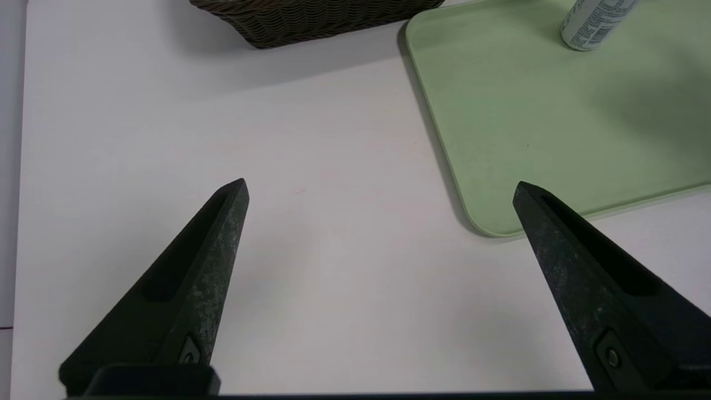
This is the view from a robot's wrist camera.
Please report the distance between the lens and the tray at (527, 110). Use centimeters. -> 37.5 centimetres, roughly.
Is the surface at (484, 154) at less than 20 centimetres from the camera? Yes or no? -> No
Is the surface at (145, 284) nearer to the camera than the surface at (501, 204), or the other way round? -> The surface at (145, 284) is nearer.
Based on this photo, what's the distance between the tray at (527, 110) and the surface at (324, 212)? Use centimeters. -> It comes to 23.8 centimetres.
dist the surface at (457, 121) to the surface at (520, 33)? Use centimeters. -> roughly 14.0 centimetres
how far away is the surface at (324, 212) from the camera in this shot
Use centimeters. -> Looks like 34.8 centimetres.
How far into the scene is the surface at (457, 121), counting from the camera? Use centimeters. -> Roughly 37.3 centimetres.
